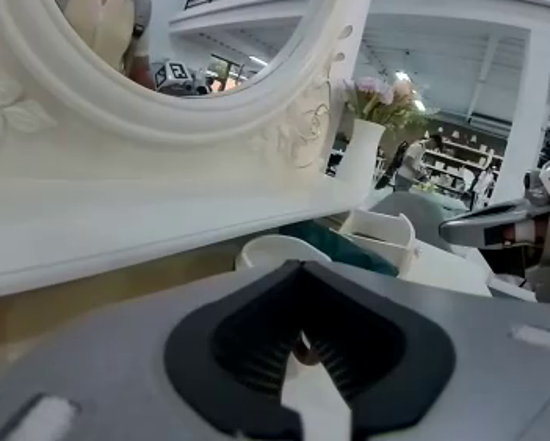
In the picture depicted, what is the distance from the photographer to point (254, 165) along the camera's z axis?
1.182ft

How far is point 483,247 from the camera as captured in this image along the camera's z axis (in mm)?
200

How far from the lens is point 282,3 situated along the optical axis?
8.334 ft

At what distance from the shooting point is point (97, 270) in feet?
0.447

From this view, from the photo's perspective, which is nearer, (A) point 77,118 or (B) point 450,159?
(A) point 77,118

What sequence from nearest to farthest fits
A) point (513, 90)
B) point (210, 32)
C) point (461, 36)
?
point (461, 36) < point (513, 90) < point (210, 32)

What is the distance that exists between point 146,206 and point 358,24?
0.599 m

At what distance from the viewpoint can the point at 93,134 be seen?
182 millimetres

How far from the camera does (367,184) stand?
1.714 feet

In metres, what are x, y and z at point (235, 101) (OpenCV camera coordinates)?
(-0.053, -0.147, 0.271)

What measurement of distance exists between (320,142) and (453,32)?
2.765 meters

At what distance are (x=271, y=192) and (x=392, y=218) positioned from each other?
9.62 inches

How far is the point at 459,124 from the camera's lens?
144.14 inches

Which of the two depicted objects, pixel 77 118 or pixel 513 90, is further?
pixel 513 90

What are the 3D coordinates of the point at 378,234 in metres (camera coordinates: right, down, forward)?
(0.196, 0.034, 0.441)

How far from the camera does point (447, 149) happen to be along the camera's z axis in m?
3.971

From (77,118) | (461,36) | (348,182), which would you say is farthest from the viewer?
(461,36)

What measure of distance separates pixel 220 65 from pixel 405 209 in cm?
460.0

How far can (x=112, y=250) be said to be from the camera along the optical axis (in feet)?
0.478

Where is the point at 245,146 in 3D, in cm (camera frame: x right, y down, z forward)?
(-4.4, -10.4, 32.9)

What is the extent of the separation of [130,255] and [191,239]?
5.0 centimetres

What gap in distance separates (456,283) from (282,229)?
1.107 ft

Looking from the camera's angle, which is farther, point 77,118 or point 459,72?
point 459,72
